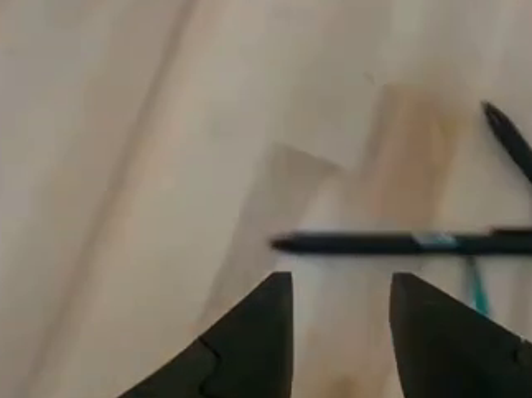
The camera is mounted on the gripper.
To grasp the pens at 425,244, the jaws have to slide right.
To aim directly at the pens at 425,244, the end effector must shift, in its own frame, down.
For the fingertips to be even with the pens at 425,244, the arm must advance 5.3 in.
